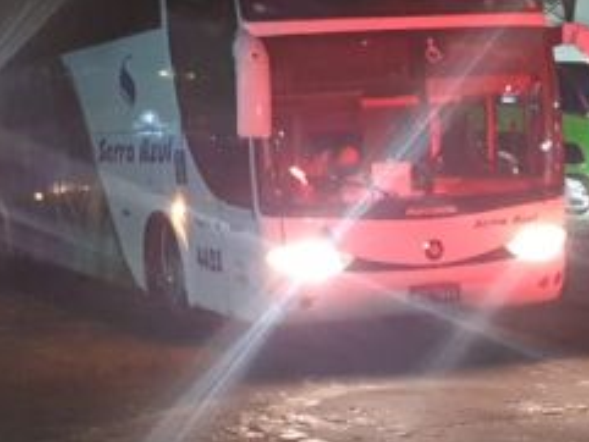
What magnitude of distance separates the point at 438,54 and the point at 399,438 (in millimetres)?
3960

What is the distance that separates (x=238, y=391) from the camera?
10704mm

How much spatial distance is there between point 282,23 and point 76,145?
5246 mm

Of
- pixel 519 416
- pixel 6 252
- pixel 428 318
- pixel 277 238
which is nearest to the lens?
pixel 519 416

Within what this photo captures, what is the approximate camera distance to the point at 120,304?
17001 mm

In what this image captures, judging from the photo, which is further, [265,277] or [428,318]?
[428,318]

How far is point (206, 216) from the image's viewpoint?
1260 centimetres

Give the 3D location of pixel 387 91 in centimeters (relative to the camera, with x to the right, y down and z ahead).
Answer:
(72, -101, 1197)

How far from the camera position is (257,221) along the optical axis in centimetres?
1164

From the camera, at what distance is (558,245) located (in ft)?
40.0

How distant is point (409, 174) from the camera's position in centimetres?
1204

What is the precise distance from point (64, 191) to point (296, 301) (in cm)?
575

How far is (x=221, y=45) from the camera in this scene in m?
11.9

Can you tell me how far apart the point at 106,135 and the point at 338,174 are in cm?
397

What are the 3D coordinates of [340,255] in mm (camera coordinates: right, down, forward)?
(346, 255, 11590)

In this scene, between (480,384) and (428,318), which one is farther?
(428,318)

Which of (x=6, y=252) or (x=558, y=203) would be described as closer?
(x=558, y=203)

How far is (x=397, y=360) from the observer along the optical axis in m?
12.1

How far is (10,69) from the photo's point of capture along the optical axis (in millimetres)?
18843

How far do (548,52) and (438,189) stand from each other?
1424 mm

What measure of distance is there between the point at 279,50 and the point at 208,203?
1.61 m

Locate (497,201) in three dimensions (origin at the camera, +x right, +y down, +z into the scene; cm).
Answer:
(156, -15, 1191)

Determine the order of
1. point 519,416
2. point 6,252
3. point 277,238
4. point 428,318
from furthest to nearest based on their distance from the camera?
point 6,252
point 428,318
point 277,238
point 519,416
